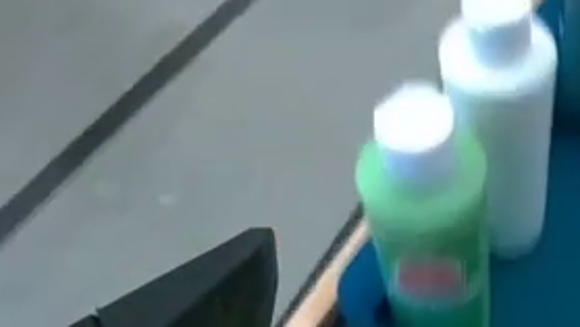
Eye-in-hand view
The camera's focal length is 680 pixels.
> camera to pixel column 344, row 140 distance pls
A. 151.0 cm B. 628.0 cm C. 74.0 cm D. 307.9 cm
A
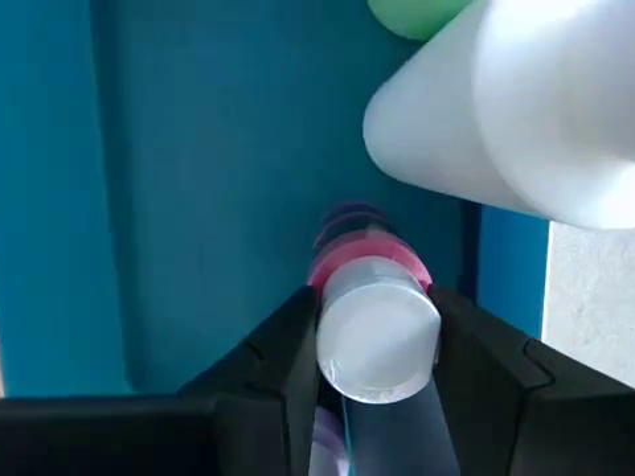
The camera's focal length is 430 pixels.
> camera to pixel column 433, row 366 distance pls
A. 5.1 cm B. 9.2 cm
B
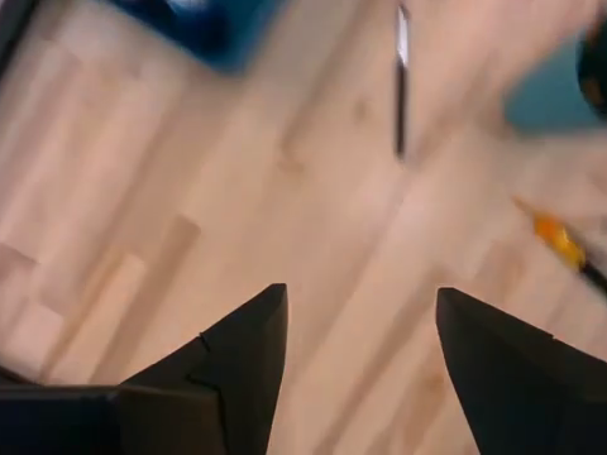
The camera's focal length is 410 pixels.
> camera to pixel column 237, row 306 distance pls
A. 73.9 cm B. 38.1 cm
B
